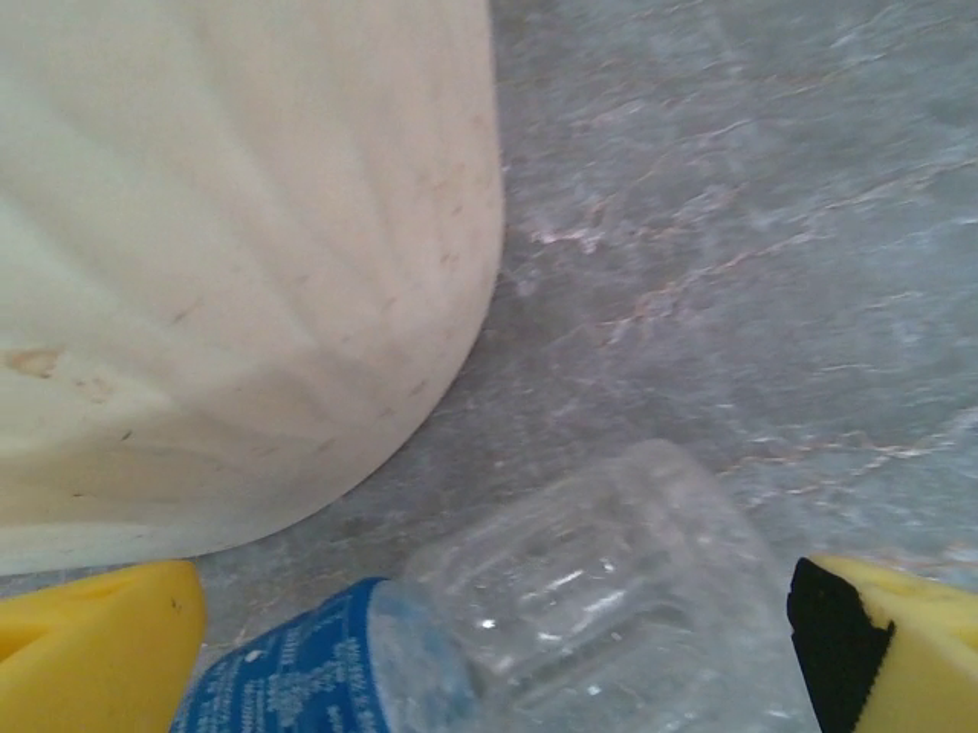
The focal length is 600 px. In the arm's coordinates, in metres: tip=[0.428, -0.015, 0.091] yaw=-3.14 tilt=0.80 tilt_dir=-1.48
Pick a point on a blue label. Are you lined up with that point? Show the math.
Blue label: at (300, 678)
Spot straight below the gripper: (520, 587)
Error right in the picture ~ -0.037 m
Error up in the picture ~ -0.015 m
Picture right, in the arm's axes = (cos(yaw), sin(yaw)) = (cos(-3.14), sin(-3.14)) = (-1.000, -0.002)
Picture up, in the arm's axes = (-sin(yaw), cos(yaw)) = (0.002, -1.000)
Move = error right * picture right + error up * picture up = -0.037 * (-1.000, -0.002) + (-0.015) * (0.002, -1.000) = (0.037, 0.015) m
Target = tip + move = (0.428, -0.015) + (0.037, 0.015) = (0.465, 0.000) m
Distance to move = sqrt(0.037**2 + 0.015**2) = 0.040 m
Lined up (within 0.02 m)? 0.040 >= 0.02, so no
